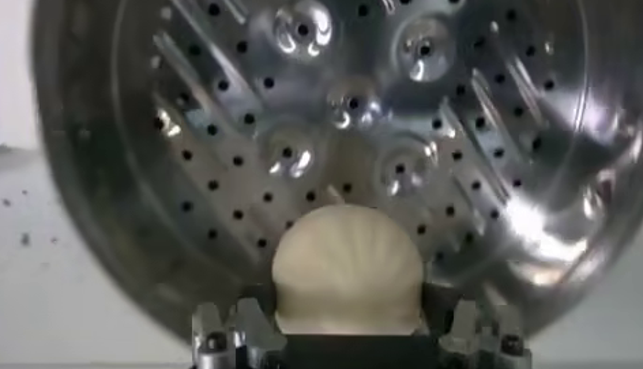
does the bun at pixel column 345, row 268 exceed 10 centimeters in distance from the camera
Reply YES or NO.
YES
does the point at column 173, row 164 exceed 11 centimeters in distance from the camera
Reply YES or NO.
YES
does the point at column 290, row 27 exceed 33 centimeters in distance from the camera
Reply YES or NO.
NO
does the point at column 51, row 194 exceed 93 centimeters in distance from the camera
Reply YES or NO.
NO
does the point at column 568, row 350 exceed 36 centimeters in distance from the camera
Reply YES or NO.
YES
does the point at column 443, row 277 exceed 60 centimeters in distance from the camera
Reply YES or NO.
NO
